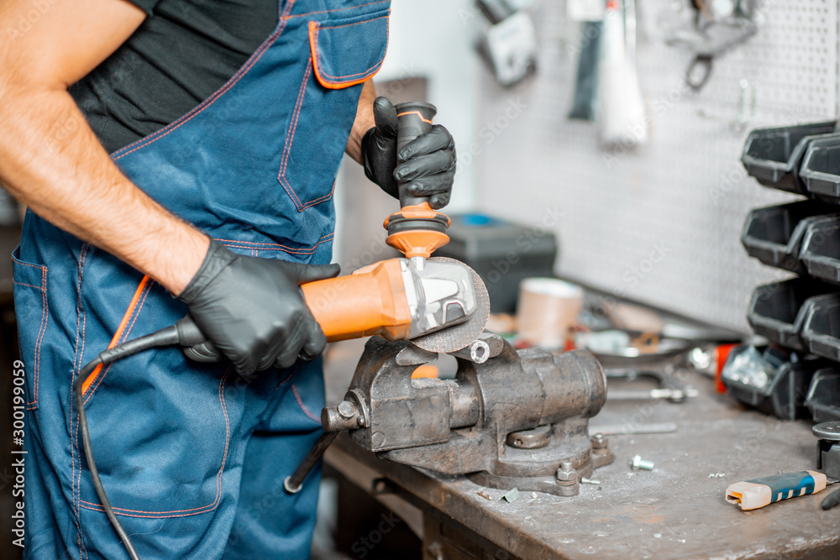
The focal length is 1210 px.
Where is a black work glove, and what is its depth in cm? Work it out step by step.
Pixel: (255, 308)
Opposite edges: (193, 276), (326, 343)
Size in pixels = sqrt((326 - 193)^2 + (343 - 276)^2) = 149 px
Actual size ≈ 14.6 cm
Depth = focal length * actual size / size in pixels = 1210 * 14.6 / 149 = 118.6 cm
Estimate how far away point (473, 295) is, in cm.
124.9
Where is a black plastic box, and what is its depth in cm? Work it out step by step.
Pixel: (501, 253)
Opposite edges: (449, 240), (553, 266)
Size in pixels = sqrt((553 - 449)^2 + (266 - 240)^2) = 107 px
Actual size ≈ 18.3 cm
Depth = focal length * actual size / size in pixels = 1210 * 18.3 / 107 = 206.9 cm
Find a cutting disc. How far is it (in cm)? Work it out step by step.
Pixel: (463, 328)
Opposite edges: (442, 353), (480, 277)
Size in pixels = sqrt((480 - 442)^2 + (353 - 277)^2) = 85 px
Actual size ≈ 8.8 cm
Depth = focal length * actual size / size in pixels = 1210 * 8.8 / 85 = 125.3 cm
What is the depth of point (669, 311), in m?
1.99
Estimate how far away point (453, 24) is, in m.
2.49
